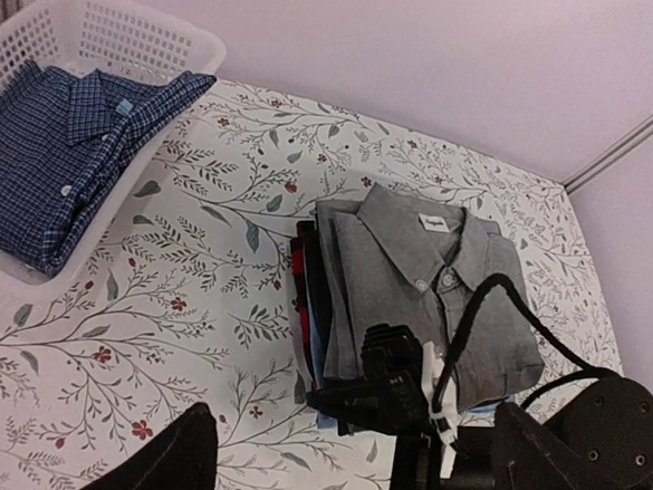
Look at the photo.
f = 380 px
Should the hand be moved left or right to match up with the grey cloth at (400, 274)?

The grey cloth at (400, 274)? right.

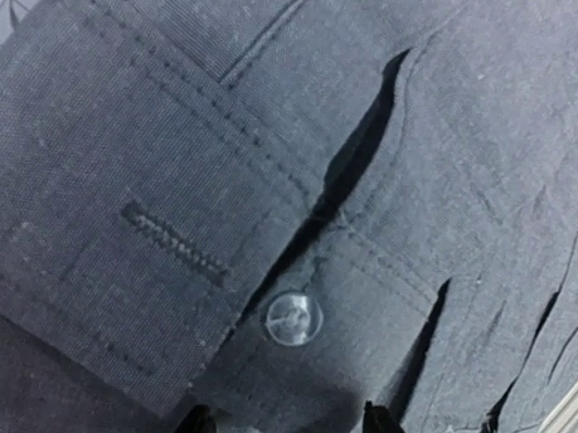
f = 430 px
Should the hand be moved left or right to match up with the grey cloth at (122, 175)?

The grey cloth at (122, 175)? left.

